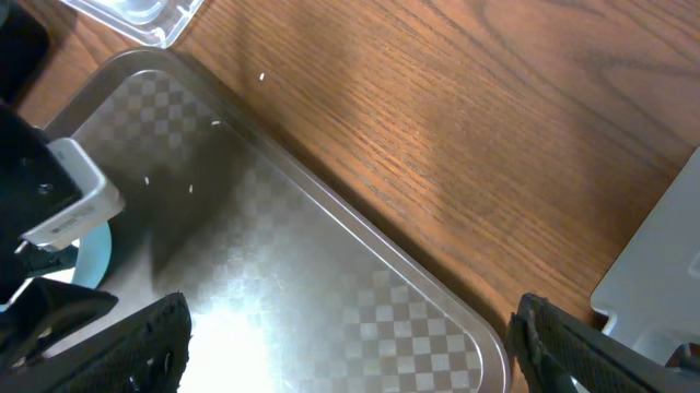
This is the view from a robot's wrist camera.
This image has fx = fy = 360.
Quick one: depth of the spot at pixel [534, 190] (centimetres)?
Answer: 27.3 centimetres, roughly.
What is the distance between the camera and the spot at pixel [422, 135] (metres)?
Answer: It's about 0.286 metres away.
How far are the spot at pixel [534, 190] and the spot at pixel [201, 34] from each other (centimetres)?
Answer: The distance is about 31.0 centimetres.
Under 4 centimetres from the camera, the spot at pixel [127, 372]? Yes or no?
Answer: No.
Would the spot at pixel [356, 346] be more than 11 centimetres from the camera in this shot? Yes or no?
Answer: Yes.
